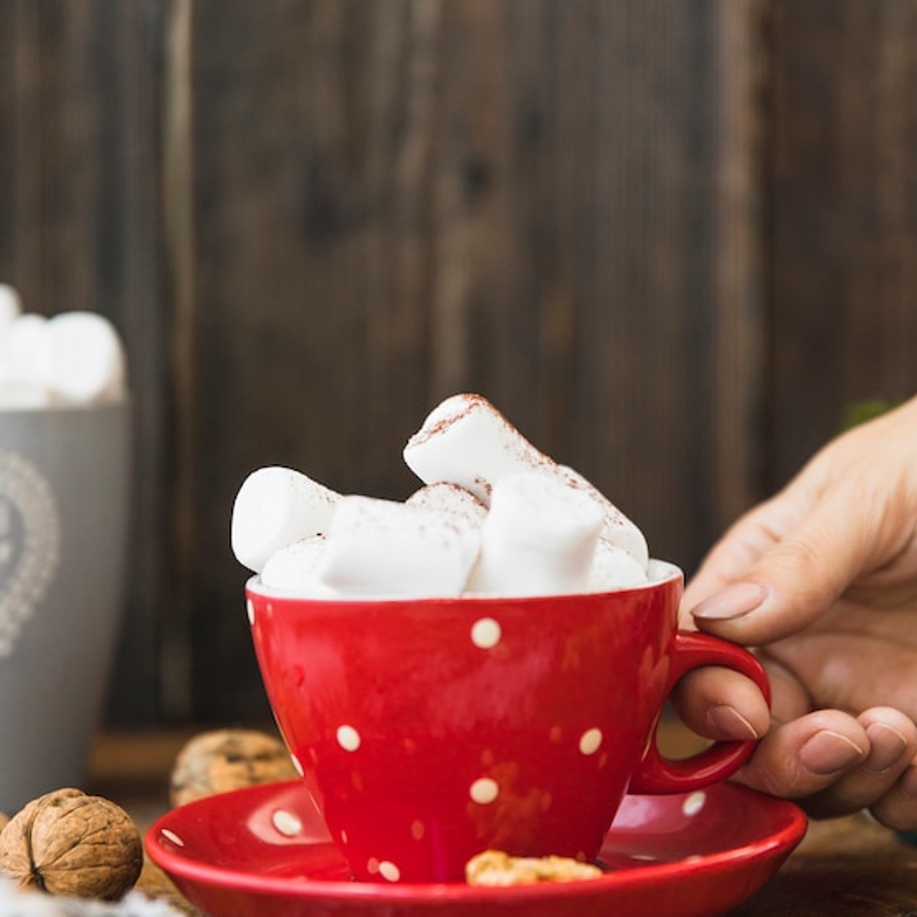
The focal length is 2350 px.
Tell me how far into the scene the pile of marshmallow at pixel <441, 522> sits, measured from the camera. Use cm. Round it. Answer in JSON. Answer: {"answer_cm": 51}
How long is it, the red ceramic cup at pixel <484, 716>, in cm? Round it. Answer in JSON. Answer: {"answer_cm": 11}
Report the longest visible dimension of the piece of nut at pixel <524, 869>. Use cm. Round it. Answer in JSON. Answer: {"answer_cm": 3}
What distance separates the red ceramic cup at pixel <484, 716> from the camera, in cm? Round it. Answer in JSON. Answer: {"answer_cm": 52}
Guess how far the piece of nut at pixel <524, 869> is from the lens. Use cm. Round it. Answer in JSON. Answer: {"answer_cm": 52}
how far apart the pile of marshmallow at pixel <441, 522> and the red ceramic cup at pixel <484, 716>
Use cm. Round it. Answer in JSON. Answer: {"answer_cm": 4}
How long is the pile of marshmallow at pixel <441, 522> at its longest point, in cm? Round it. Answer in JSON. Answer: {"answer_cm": 9}
